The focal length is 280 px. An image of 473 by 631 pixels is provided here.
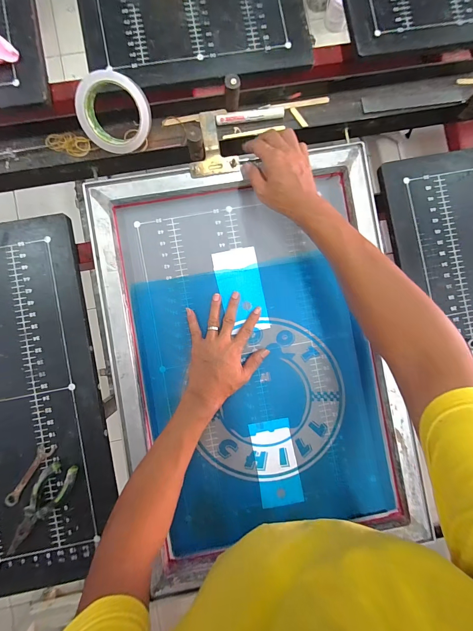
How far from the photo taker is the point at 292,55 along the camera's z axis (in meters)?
0.51

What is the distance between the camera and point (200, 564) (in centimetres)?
46.3

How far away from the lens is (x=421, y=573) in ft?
0.72

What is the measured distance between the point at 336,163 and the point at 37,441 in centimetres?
67.7

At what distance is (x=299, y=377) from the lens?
488 millimetres

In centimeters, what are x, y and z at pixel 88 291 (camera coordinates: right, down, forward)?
(-26.8, -4.4, 51.2)

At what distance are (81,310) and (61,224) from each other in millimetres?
151

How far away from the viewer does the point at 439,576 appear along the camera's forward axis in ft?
0.69

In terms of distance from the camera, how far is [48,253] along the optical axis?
48.2 centimetres

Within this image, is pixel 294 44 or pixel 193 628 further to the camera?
pixel 294 44

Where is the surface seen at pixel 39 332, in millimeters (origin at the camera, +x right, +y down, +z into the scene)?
(-333, 29, 479)

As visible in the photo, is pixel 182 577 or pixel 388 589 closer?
pixel 388 589

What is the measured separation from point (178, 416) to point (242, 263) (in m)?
0.27

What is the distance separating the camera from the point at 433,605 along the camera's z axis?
0.20 metres

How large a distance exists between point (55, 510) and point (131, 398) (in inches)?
9.04

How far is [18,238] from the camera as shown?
1.571 ft

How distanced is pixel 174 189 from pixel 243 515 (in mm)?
561

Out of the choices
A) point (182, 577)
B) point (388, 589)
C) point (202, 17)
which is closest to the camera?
point (388, 589)

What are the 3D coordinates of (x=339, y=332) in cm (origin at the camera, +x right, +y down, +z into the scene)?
(17.7, 2.9, 48.8)

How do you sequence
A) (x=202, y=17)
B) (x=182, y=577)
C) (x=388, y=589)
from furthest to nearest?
(x=202, y=17), (x=182, y=577), (x=388, y=589)

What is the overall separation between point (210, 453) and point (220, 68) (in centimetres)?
67.0

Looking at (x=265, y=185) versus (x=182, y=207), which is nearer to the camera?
(x=265, y=185)

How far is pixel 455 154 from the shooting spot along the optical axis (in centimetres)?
52.2
